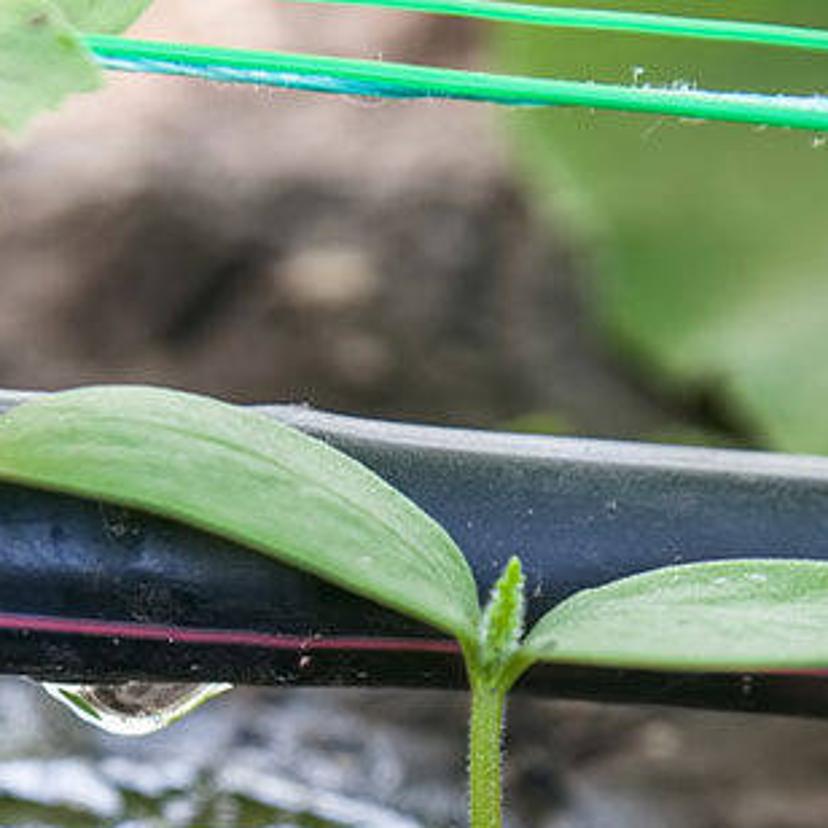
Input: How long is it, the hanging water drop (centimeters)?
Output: ~1.2cm
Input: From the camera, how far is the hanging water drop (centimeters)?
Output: ~18.2cm
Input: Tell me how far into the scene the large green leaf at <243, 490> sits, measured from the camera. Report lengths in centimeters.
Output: ~15.9cm
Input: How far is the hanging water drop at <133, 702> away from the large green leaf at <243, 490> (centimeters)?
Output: ~2.7cm
